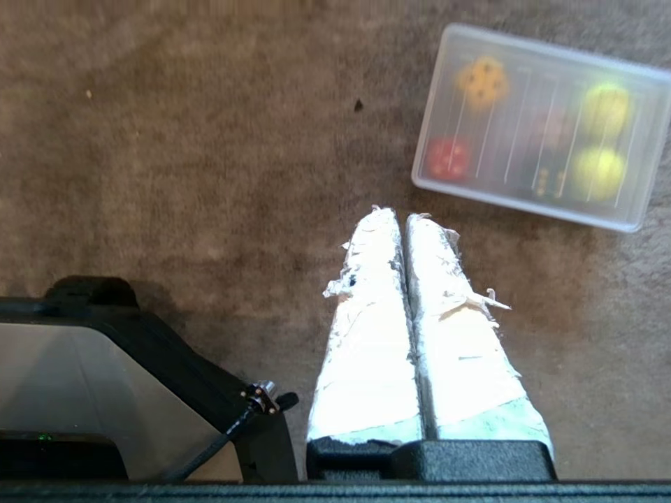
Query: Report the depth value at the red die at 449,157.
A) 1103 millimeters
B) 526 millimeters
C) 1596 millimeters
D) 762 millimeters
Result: B)
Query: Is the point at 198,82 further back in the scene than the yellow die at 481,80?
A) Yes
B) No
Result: A)
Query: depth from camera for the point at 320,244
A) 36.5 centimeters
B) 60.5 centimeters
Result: B)
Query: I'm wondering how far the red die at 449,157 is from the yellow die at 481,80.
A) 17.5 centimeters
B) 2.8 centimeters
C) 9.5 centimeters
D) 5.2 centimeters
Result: C)
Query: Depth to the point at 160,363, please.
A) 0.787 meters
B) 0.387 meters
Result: B)
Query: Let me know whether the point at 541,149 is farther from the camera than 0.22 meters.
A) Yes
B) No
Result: A)
